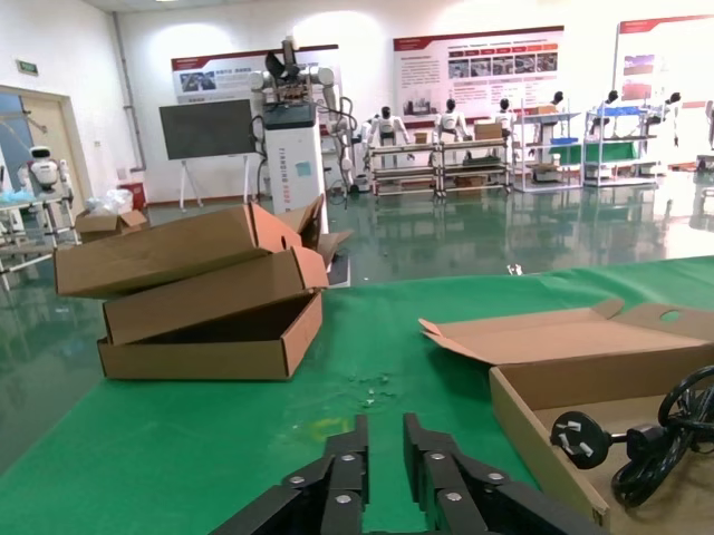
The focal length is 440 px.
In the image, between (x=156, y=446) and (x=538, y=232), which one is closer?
(x=156, y=446)

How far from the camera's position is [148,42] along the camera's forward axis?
618.7 centimetres

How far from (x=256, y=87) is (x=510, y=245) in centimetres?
235.5

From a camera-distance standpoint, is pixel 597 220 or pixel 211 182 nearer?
pixel 597 220

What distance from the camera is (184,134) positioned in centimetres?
624.2

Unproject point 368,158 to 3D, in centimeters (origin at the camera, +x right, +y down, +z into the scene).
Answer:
(19.2, -138.6, 569.8)

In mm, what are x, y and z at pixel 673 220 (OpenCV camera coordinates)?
(2993, -424, 4057)

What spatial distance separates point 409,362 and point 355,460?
421mm

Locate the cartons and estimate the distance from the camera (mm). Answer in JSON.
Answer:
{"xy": [206, 294], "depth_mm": 541}

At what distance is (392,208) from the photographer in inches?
202.24

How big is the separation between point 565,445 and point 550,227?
4.09 meters

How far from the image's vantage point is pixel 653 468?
30.6 centimetres

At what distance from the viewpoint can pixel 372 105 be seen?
6.29 metres

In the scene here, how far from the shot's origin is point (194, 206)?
21.302 ft

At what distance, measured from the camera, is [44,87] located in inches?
200.66

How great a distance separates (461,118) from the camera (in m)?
5.92

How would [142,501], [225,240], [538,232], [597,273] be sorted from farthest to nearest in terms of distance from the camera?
[538,232], [597,273], [225,240], [142,501]

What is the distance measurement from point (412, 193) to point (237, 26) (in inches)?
133.97
